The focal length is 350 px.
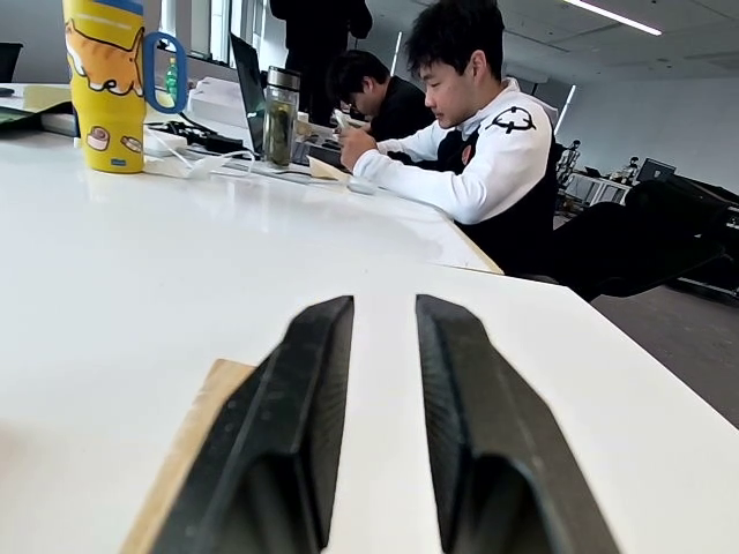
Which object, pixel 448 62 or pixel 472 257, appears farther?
pixel 448 62

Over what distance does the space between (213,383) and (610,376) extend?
0.291m

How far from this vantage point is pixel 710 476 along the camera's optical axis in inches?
8.14

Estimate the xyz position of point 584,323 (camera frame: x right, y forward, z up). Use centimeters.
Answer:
(21.7, 36.7, -3.2)

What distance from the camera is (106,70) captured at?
0.420 metres

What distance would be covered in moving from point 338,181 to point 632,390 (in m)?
0.625

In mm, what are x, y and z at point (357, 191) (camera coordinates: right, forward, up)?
(-40, 724, 210)

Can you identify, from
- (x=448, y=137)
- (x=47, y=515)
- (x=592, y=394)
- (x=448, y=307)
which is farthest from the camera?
(x=448, y=137)

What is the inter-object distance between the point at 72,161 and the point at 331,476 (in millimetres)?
612

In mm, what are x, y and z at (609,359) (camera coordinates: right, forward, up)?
(204, 310, -59)

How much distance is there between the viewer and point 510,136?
0.738 meters

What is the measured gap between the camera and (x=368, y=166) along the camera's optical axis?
808 mm

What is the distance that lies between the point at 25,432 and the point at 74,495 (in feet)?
0.131

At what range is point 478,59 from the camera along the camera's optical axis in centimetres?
81.1

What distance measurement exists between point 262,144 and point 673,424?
85.8 centimetres

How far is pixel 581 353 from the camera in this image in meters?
0.308

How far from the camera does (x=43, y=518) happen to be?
4.57 inches

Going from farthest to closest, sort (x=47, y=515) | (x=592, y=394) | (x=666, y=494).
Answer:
(x=592, y=394) → (x=666, y=494) → (x=47, y=515)

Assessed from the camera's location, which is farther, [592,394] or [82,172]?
[82,172]

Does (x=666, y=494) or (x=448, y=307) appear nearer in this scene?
(x=448, y=307)

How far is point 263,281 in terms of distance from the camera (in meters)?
0.298

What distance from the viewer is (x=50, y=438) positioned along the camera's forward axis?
14.1 centimetres

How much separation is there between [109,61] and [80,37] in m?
0.035
